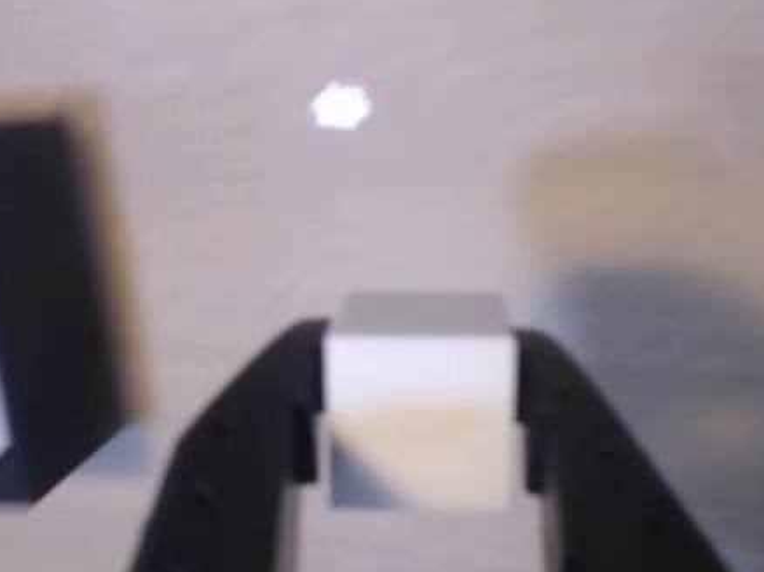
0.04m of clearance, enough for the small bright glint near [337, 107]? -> yes
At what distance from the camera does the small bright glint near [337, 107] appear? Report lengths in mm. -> about 190mm
